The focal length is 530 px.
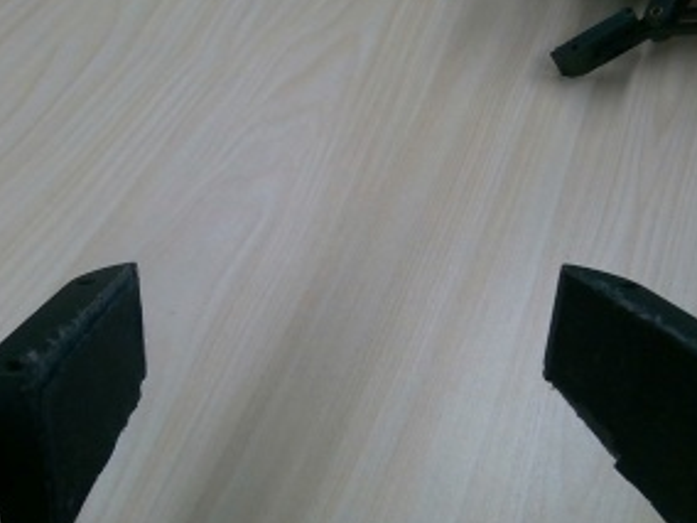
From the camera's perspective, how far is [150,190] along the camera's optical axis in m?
0.240

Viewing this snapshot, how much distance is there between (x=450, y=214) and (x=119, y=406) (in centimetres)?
20.1

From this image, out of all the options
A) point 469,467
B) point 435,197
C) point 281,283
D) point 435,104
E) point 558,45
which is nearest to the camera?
point 469,467

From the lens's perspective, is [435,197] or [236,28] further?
[236,28]

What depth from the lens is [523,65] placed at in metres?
0.309

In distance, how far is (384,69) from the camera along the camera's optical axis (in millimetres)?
293

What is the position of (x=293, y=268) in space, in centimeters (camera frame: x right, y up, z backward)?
(-2.5, -0.3, -23.3)

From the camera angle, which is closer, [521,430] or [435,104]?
[521,430]

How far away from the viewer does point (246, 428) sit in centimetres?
20.3

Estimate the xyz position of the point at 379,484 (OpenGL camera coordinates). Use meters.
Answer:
(0.011, -0.084, -0.202)

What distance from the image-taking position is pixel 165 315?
21.6 centimetres

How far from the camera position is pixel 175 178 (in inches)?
9.63

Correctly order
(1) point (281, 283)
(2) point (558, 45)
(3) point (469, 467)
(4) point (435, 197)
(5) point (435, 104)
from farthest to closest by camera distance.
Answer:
(2) point (558, 45)
(5) point (435, 104)
(4) point (435, 197)
(1) point (281, 283)
(3) point (469, 467)

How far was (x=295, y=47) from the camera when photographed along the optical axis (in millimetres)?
290

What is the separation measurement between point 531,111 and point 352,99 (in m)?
0.096

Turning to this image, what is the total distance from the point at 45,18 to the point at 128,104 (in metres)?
0.080

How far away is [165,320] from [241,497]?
0.076 metres

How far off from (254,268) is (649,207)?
19.5 cm

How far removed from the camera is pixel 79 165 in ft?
0.787

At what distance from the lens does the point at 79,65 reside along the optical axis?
0.872ft

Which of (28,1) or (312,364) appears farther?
(28,1)

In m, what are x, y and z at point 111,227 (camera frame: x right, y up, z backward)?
(-0.106, 0.015, -0.229)

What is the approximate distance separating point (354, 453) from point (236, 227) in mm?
109
